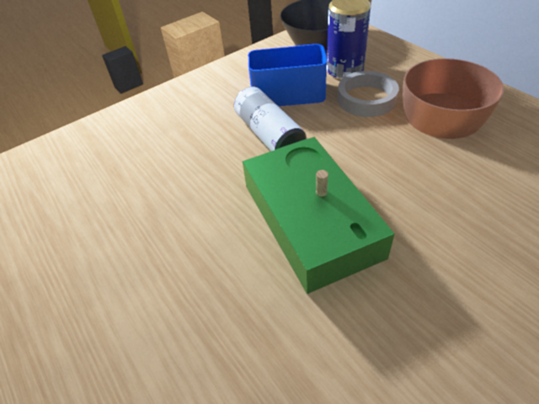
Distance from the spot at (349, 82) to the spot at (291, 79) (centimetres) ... 10.6 cm
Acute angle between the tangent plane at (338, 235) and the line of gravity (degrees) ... 90 degrees
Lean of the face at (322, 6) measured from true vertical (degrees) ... 23 degrees
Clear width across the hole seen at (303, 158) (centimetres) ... 4.6 cm
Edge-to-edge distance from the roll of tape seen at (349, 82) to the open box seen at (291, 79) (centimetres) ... 1.9 cm
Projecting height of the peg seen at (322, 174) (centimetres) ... 3.0 cm
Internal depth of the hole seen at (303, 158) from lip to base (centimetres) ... 0.4 cm
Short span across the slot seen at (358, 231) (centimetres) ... 1.1 cm
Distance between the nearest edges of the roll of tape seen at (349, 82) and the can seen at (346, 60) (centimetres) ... 1.1 cm
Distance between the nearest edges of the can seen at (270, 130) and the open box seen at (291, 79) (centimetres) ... 0.5 cm
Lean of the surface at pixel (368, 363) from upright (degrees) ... 90 degrees
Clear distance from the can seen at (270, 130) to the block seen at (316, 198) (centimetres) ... 1.7 cm
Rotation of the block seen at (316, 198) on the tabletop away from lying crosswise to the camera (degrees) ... 67 degrees
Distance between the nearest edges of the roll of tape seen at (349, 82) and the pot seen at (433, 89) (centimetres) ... 1.0 cm
